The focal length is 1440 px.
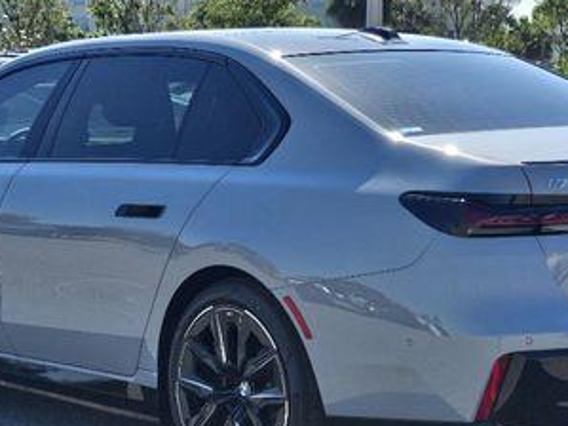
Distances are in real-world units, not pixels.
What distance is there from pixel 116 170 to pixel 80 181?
0.17 m

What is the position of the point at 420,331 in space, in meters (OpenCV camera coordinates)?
(0.41, 0.35, 4.28)

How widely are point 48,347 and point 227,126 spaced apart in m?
1.20

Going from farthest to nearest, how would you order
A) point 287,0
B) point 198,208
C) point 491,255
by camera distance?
1. point 287,0
2. point 198,208
3. point 491,255

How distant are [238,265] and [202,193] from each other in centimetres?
36

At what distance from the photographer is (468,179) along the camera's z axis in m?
4.29

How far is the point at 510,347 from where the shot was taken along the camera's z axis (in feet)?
13.7

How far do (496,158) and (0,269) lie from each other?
7.66ft

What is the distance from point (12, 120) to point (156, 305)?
1377mm

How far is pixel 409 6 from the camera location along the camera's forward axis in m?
72.3

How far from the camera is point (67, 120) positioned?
5.84m

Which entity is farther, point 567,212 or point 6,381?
point 6,381

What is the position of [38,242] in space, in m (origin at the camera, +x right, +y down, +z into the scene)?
(-0.95, 0.11, 5.61)

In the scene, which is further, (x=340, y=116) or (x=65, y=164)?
(x=65, y=164)

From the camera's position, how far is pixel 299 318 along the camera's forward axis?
461 cm

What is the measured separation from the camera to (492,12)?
2427 inches

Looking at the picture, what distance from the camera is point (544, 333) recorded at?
419 cm

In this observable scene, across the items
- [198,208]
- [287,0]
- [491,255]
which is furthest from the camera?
[287,0]

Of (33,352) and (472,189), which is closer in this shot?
(472,189)

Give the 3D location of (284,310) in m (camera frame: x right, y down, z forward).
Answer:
(0.00, 0.32, 4.69)

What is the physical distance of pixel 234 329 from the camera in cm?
489

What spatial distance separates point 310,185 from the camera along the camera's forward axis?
4701 millimetres

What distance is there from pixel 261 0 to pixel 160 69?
1861 inches
